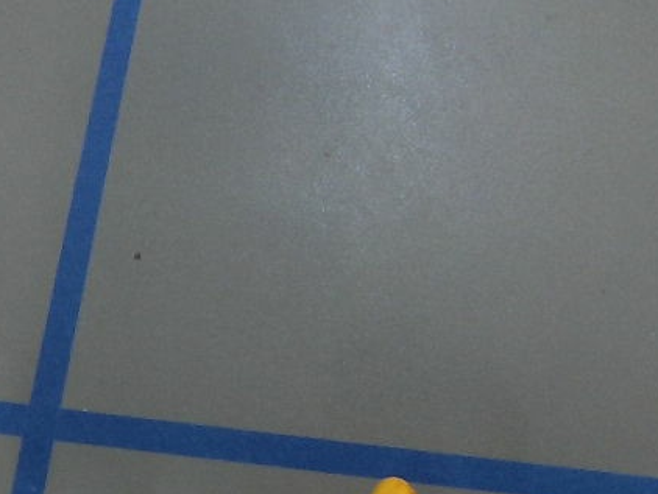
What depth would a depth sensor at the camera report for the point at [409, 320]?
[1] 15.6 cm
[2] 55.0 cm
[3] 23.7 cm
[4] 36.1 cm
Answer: [3]
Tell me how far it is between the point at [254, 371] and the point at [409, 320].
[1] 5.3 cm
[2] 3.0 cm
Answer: [1]
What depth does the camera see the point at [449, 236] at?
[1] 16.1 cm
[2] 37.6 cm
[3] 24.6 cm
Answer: [3]
